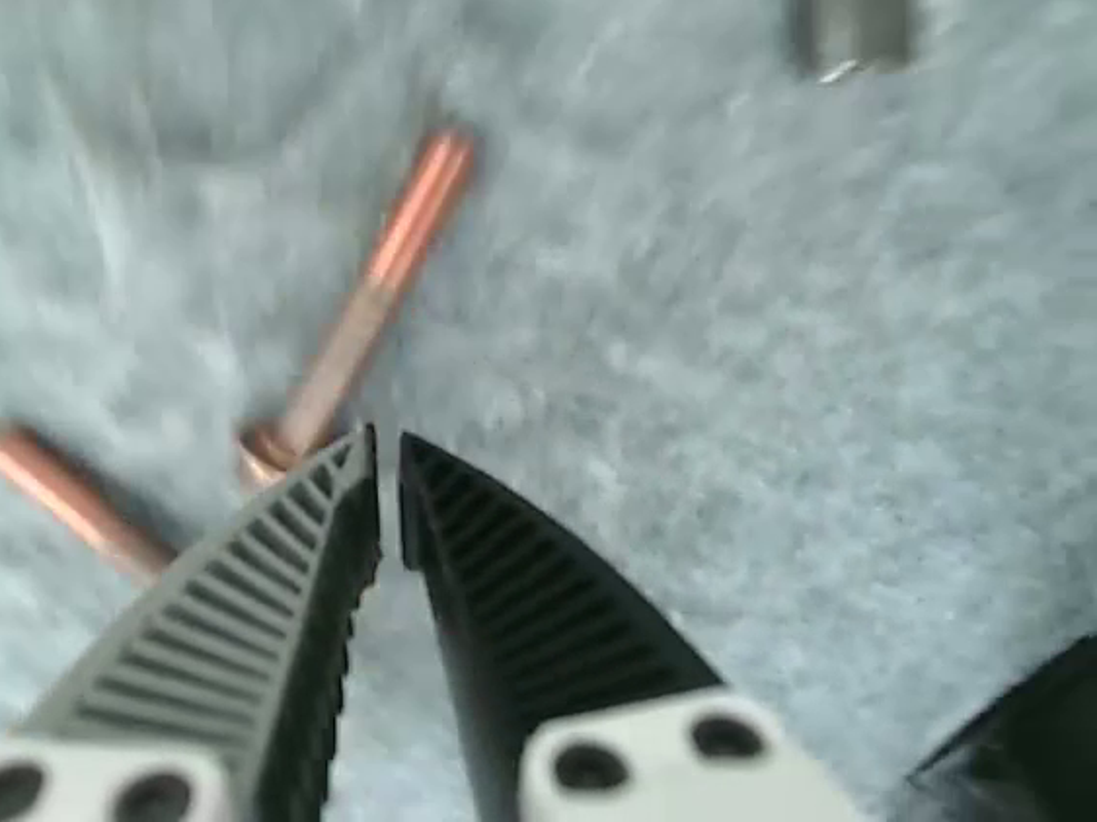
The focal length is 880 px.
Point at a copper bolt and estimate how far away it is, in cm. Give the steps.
Position in the image: (271, 447)
Endpoints: (256, 481), (470, 139)
Apparent size = √((470 - 256)² + (481 - 139)²) = 403 px
Real size ≈ 7.4 cm
Distance = focal length · real size / apparent size = 880 · 7.4 / 403 = 16.2 cm
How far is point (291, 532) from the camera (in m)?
0.11
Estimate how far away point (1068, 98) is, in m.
0.15
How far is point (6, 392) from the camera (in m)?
0.16
